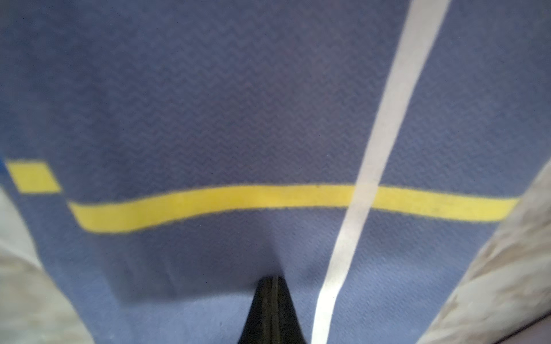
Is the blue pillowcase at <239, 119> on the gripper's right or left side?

Left.

